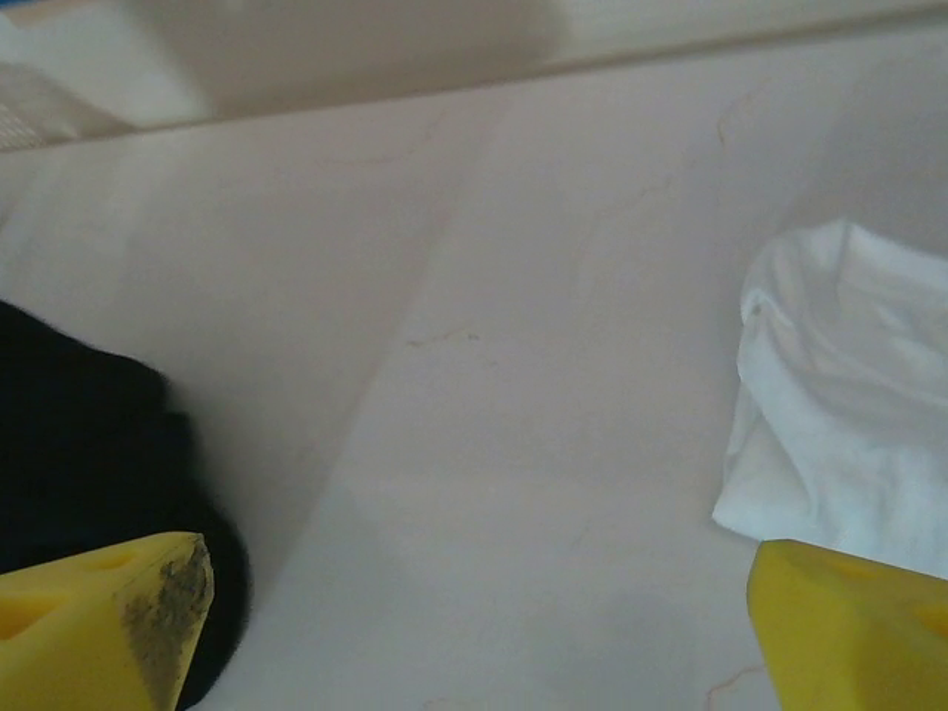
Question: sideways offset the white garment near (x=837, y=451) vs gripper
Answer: right: 16.1 cm

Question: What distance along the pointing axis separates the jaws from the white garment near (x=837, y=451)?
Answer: 14.4 cm

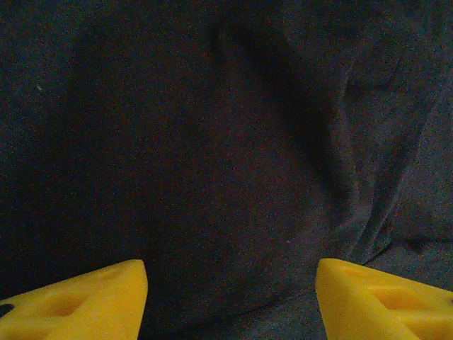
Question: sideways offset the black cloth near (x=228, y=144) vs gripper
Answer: left: 0.1 cm

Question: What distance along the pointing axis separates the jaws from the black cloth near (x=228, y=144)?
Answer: 3.5 cm

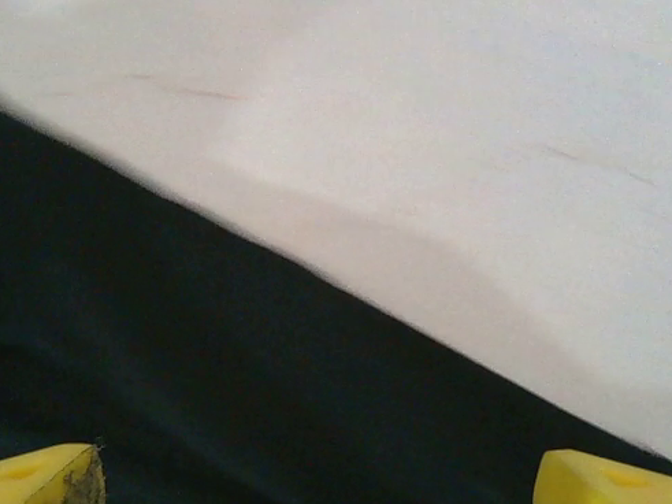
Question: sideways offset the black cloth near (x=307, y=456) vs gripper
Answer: left: 0.5 cm

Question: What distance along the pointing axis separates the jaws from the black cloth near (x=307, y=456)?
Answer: 10.4 cm

